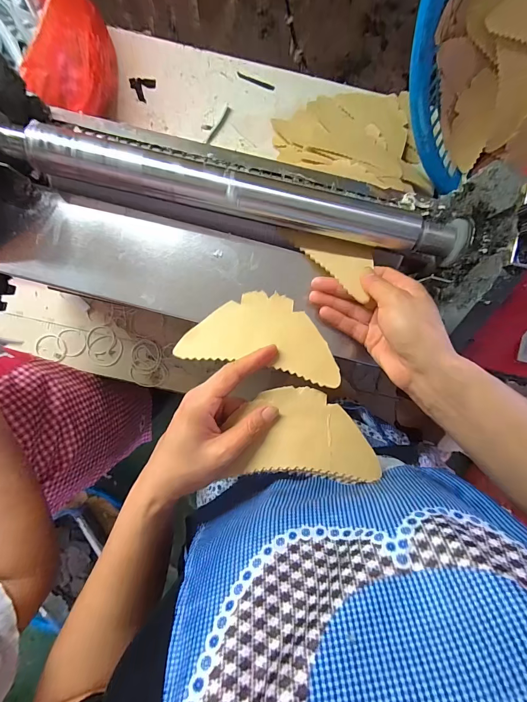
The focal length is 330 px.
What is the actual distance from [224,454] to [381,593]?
0.464ft

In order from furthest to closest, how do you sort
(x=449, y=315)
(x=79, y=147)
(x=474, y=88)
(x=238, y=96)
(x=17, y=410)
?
1. (x=238, y=96)
2. (x=474, y=88)
3. (x=17, y=410)
4. (x=449, y=315)
5. (x=79, y=147)

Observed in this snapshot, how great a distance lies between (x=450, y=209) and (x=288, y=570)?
39.8 cm

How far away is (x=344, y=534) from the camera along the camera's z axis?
0.215 meters

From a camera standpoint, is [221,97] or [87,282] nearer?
[87,282]

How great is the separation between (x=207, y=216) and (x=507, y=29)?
414 mm

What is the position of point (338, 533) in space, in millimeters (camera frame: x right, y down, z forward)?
(48, 119, 217)

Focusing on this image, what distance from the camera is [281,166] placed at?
1.328ft

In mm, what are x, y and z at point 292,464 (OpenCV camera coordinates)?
(26, 101, 296)

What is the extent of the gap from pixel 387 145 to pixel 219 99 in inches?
10.69

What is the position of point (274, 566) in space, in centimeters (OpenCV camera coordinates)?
(0.7, 13.0, 20.1)

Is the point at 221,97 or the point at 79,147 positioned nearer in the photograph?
the point at 79,147

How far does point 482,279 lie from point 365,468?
0.201 metres

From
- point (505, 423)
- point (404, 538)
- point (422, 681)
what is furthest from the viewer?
point (505, 423)

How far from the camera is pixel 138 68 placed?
0.515 metres

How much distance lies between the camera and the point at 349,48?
0.663 m

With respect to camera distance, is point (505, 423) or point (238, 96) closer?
point (505, 423)

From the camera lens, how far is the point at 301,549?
0.686ft

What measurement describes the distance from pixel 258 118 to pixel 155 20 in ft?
1.302

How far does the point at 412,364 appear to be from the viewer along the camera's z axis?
0.890ft

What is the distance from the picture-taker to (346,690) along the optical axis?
148mm

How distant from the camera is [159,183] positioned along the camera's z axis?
313 mm

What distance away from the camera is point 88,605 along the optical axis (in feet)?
0.890
